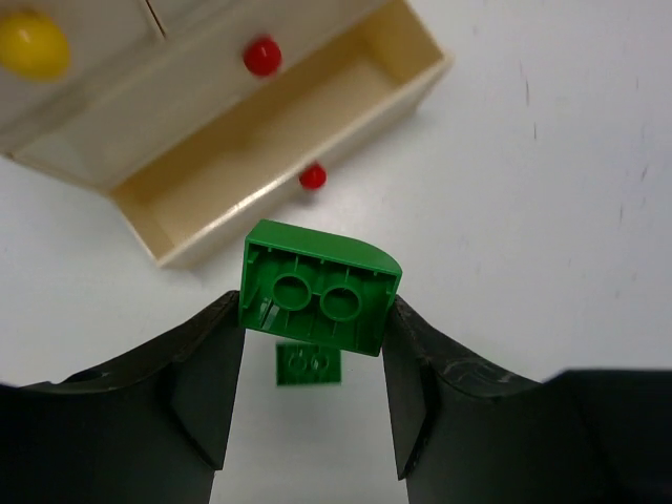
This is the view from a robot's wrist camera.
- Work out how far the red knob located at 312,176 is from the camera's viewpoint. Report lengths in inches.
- I'd say 11.1 inches.
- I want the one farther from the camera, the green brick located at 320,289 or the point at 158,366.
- It's the green brick located at 320,289.
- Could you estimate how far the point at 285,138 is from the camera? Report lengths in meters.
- Close to 0.326 meters.
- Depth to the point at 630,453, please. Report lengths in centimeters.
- It's about 3.1 centimeters away.
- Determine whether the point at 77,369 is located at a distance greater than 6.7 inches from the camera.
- yes
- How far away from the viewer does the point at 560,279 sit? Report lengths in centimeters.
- 34.6 centimeters.
